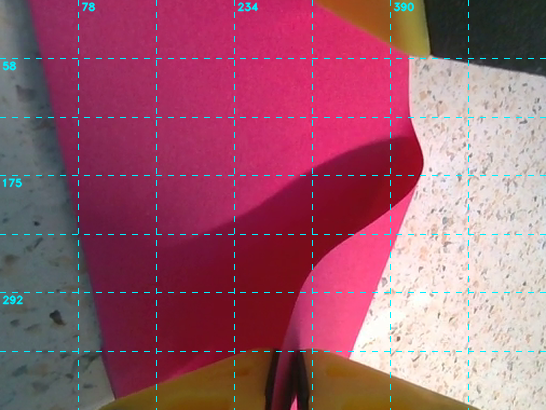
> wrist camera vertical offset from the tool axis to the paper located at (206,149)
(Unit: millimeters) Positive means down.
-44
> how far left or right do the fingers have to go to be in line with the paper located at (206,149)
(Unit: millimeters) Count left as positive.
18
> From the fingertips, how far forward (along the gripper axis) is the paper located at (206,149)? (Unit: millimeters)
20
